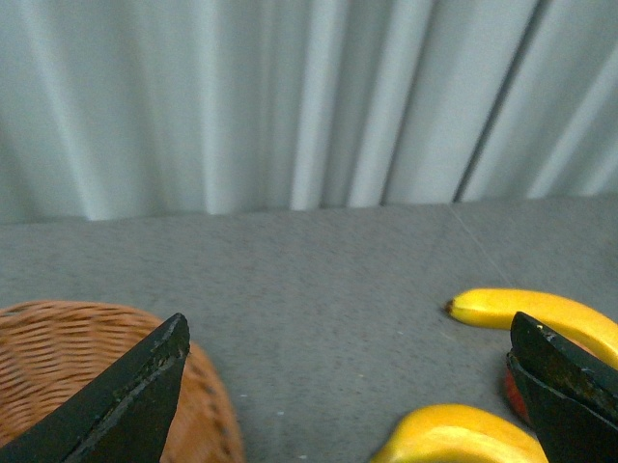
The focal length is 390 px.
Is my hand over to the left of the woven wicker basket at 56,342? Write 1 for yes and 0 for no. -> 0
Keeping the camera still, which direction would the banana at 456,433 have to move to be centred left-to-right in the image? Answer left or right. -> Left.
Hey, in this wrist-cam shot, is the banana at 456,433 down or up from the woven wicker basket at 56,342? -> Down.
